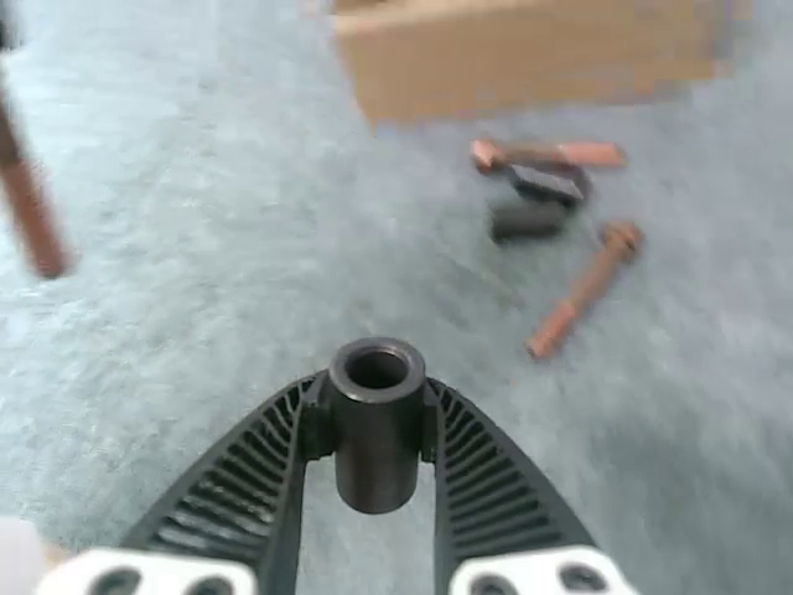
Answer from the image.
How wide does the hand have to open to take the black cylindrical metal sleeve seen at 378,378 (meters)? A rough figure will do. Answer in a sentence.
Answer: The black cylindrical metal sleeve seen at 378,378 measures 0.02m across.
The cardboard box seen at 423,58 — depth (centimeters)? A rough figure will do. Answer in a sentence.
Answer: From the viewpoint of this photo, the cardboard box seen at 423,58 is 29cm away.
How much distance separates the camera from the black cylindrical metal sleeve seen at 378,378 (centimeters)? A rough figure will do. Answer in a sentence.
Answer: The range from the camera to the black cylindrical metal sleeve seen at 378,378 is 12cm.
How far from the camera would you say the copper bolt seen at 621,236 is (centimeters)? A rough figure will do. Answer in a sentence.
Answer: The copper bolt seen at 621,236 has a depth from the camera of 26cm.
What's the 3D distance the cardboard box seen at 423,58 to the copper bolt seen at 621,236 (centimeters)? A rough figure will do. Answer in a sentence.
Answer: A string stretched from the cardboard box seen at 423,58 to the copper bolt seen at 621,236 would measure 14cm.
